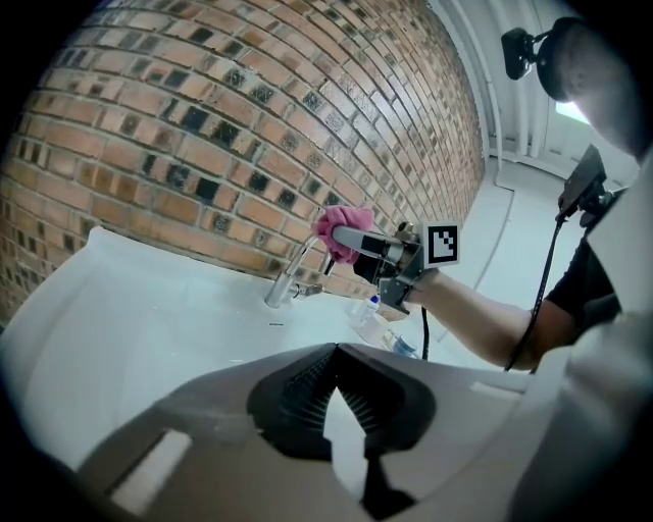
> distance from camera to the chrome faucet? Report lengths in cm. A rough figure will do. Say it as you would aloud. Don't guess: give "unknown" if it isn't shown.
Thirty-nine centimetres
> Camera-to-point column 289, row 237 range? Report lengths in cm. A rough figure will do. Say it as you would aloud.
Forty-two centimetres
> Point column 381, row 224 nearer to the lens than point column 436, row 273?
Nope
